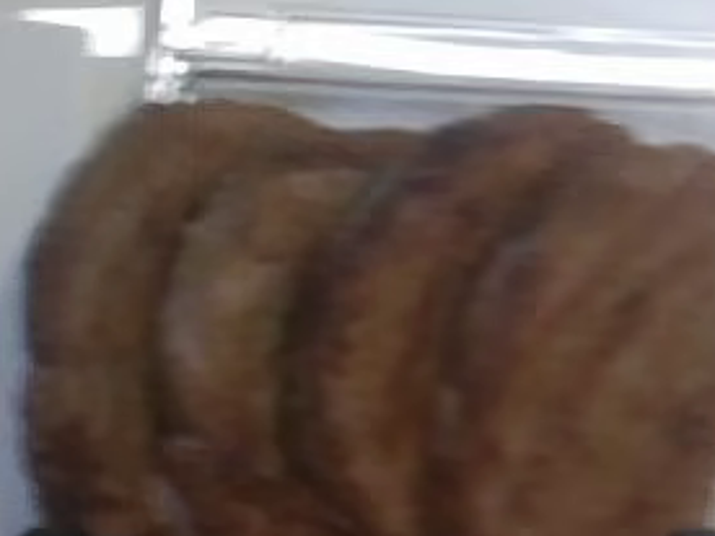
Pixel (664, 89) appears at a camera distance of 0.28 metres.
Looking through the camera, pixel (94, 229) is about 0.20 metres away.
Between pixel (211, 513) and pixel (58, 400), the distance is 0.03 metres.
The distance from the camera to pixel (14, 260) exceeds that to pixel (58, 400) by 0.07 metres.
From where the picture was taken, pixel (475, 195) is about 0.21 metres away.
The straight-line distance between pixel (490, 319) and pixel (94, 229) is 0.07 metres.
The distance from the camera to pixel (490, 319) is 0.21 metres.
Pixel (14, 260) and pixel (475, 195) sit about 0.11 metres from each other.
